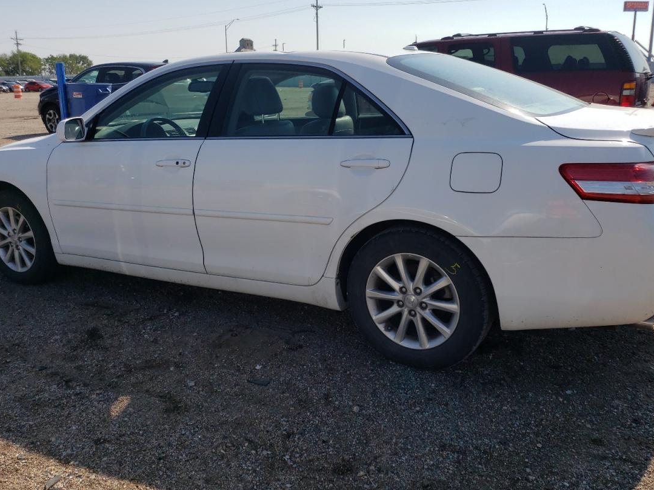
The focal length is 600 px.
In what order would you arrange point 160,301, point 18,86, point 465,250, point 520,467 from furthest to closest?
1. point 18,86
2. point 160,301
3. point 465,250
4. point 520,467

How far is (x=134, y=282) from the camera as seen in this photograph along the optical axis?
4.63 m

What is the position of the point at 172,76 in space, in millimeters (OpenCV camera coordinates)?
(-986, -1080, 3836)

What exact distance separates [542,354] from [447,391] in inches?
27.2

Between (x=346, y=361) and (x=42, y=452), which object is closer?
(x=42, y=452)

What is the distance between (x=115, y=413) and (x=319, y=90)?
1976 millimetres

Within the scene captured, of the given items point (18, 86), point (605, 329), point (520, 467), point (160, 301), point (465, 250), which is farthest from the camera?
point (18, 86)

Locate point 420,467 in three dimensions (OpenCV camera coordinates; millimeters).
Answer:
(382, 905, 2467)

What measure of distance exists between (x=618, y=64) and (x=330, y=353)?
24.9 feet

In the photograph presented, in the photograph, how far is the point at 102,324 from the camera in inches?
153

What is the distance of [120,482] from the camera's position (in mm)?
2440

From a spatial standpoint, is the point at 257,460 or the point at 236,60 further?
the point at 236,60

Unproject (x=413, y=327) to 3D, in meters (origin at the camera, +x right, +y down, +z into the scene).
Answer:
(0.46, 0.44, 3.22)

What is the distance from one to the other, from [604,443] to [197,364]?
206 cm

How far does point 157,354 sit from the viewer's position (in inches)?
137

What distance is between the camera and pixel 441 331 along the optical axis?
3.04 m

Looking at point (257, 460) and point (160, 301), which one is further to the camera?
point (160, 301)

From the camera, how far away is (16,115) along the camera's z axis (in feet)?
78.7

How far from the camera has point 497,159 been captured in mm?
2745

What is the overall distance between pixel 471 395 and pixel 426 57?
1.97 meters

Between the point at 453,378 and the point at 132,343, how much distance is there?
6.17 feet

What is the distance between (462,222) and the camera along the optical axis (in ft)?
9.23

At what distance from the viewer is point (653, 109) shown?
346 centimetres
